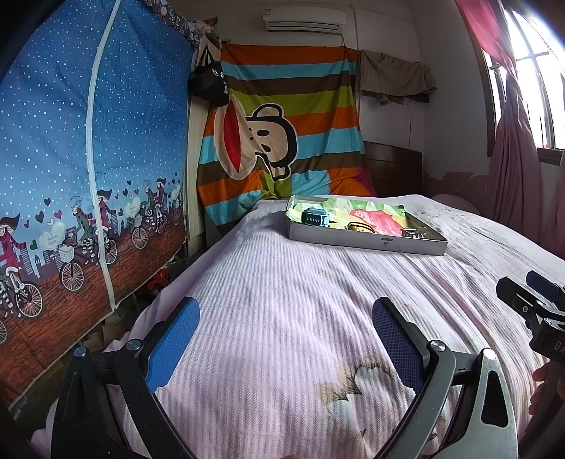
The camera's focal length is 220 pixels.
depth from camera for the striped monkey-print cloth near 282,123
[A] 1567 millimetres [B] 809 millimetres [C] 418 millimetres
[A] 1567 millimetres
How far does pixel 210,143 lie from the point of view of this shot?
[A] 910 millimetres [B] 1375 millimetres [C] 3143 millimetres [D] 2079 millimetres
[B] 1375 millimetres
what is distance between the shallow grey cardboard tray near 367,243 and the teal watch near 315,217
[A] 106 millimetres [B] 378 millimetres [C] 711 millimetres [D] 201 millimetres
[A] 106 millimetres
